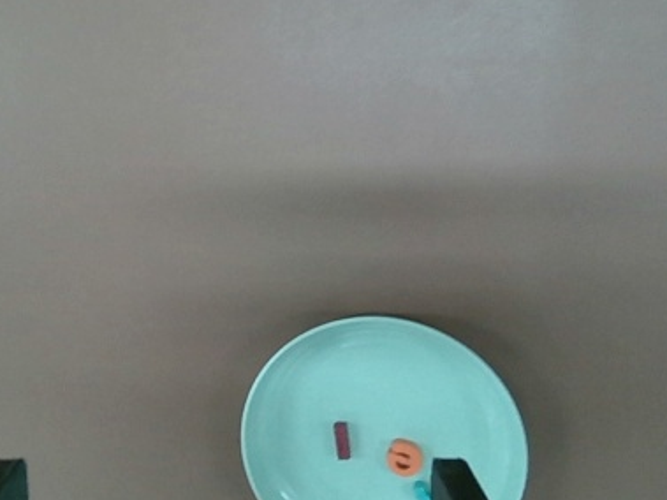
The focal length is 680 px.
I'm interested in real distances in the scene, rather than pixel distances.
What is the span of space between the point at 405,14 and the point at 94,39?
0.729ft

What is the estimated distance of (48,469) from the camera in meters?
0.560

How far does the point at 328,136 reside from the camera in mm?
467

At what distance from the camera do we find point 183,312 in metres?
0.511

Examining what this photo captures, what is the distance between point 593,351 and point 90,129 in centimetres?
38.7

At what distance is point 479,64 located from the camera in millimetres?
443

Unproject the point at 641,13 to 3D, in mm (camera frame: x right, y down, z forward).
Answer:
(187, -145, 424)

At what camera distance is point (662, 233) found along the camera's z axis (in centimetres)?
45.2

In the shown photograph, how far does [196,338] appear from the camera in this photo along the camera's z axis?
0.514 m

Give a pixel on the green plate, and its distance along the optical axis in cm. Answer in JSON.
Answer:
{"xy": [305, 395], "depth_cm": 50.5}

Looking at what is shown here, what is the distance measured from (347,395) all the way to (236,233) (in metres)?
0.142

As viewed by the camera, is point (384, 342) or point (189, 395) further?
point (189, 395)

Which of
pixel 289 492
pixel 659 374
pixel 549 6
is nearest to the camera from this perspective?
pixel 549 6

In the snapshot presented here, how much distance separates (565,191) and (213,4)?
0.874 ft

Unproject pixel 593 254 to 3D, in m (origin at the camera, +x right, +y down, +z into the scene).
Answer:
(0.169, 0.002, 0.461)

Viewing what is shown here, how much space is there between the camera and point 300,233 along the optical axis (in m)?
0.485

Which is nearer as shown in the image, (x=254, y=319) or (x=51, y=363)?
(x=254, y=319)

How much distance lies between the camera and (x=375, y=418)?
503mm
